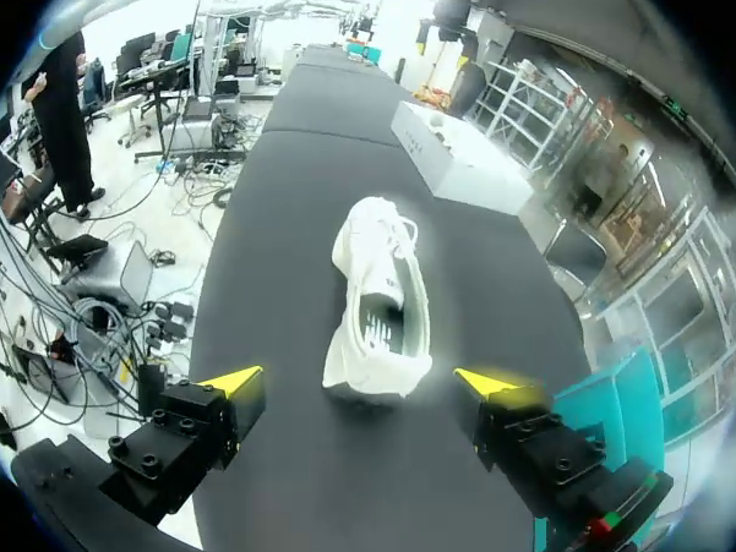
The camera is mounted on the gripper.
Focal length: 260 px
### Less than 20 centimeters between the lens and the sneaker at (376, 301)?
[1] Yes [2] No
2

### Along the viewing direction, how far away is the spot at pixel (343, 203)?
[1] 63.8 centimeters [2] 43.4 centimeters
2

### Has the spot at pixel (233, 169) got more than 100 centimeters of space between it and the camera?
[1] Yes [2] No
1

